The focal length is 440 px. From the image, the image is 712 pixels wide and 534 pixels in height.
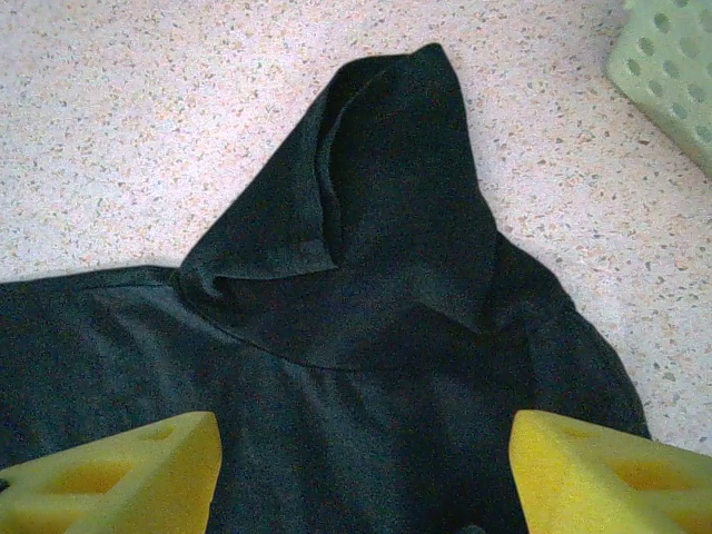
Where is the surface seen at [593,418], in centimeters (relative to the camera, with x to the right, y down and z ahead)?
(11.0, 6.9, 20.2)

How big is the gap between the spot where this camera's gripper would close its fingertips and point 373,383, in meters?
0.14

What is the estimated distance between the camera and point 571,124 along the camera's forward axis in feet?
0.75

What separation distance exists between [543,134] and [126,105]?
0.26m

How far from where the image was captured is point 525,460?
8.5 cm

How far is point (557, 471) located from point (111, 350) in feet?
0.87

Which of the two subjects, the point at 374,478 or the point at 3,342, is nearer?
the point at 374,478

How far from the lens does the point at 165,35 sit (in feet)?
0.95

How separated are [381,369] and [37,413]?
0.22 metres

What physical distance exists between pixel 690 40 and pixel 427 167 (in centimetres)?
11.7

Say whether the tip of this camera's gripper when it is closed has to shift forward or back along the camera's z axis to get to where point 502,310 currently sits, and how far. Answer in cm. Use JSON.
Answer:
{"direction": "forward", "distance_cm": 11.7}

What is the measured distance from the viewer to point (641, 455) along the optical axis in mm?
70

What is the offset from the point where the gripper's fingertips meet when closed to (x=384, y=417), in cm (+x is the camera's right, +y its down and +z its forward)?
(1.2, 4.0, 13.0)

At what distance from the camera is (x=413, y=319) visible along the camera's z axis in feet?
0.72

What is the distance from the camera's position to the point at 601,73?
0.756ft

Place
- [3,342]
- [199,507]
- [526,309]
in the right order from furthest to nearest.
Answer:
1. [3,342]
2. [526,309]
3. [199,507]

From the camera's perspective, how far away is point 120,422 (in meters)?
0.25

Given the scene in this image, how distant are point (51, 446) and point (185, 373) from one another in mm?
98

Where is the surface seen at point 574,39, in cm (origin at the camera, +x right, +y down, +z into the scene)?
(11.9, -12.7, 23.6)

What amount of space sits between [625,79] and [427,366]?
174mm

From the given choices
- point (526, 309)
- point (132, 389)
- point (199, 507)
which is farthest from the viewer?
point (132, 389)

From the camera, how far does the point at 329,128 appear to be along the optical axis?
0.23 m

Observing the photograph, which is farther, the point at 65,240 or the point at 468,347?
the point at 65,240

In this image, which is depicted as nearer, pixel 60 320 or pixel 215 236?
pixel 215 236

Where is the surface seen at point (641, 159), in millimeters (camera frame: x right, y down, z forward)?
(145, -57, 220)

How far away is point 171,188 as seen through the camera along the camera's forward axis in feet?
0.89

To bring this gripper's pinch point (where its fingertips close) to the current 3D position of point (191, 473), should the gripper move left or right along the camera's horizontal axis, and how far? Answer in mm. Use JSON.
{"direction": "left", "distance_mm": 32}
